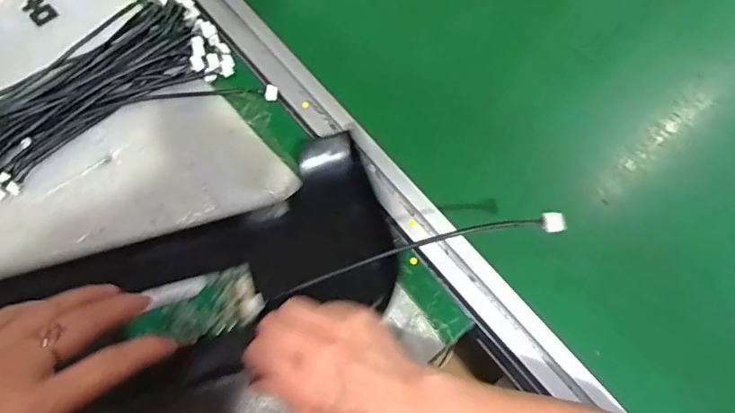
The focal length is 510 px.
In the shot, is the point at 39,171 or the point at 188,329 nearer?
the point at 188,329

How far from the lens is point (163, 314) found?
40.0 cm

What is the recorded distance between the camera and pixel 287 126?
0.525 meters

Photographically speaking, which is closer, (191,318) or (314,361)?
(314,361)

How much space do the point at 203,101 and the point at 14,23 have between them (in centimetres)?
22.9

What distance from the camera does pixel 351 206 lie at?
0.437 metres

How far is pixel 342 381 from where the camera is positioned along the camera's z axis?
324 millimetres

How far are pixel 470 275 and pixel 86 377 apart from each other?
0.333m

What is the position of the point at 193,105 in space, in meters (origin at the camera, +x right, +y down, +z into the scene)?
(-0.176, -0.103, 0.522)

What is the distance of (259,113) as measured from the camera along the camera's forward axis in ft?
1.734

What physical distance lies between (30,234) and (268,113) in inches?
9.69

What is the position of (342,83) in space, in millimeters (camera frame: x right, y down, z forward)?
(-33, -166, 691)

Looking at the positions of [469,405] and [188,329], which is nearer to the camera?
[469,405]

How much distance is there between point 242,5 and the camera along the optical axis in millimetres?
595

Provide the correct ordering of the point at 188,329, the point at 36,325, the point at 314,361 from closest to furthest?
the point at 36,325 → the point at 314,361 → the point at 188,329

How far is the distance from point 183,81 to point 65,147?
0.427 ft

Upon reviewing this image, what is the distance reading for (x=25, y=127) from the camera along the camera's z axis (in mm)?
490

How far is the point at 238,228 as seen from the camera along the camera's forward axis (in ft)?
1.414

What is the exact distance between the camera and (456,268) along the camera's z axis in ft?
1.604

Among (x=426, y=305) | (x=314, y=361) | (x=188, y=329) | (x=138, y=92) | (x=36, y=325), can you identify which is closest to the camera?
(x=36, y=325)

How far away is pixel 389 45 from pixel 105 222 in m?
0.421

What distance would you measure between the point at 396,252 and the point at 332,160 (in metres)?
0.110

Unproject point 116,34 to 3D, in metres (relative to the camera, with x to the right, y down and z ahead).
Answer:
(-0.264, -0.181, 0.540)
